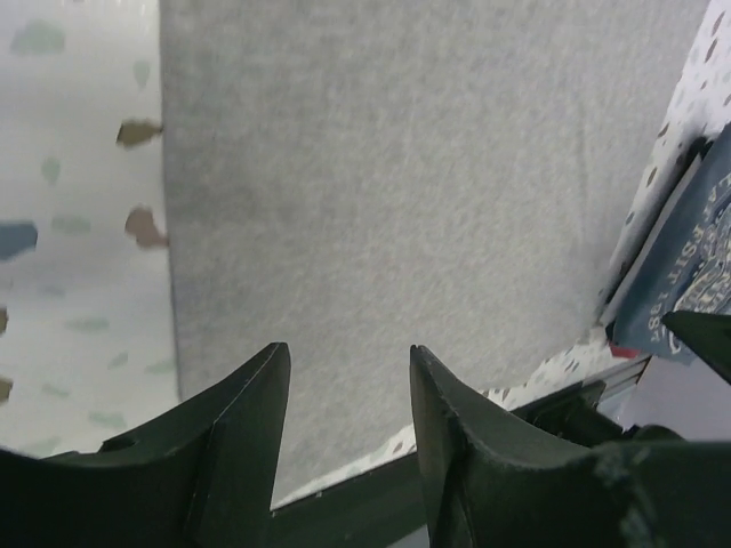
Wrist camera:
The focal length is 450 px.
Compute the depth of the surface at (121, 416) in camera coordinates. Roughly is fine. ~0.19m.
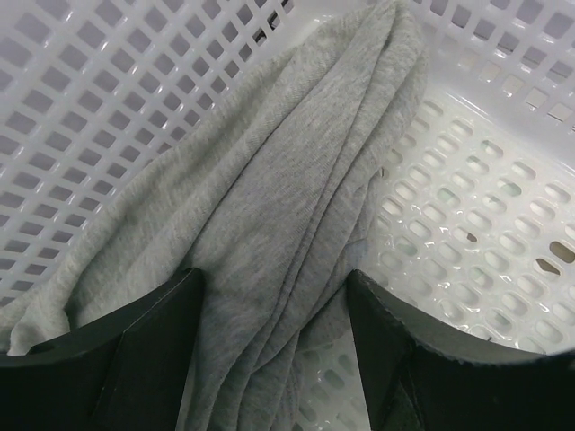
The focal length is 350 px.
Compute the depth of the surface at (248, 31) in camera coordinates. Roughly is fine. ~0.17m.
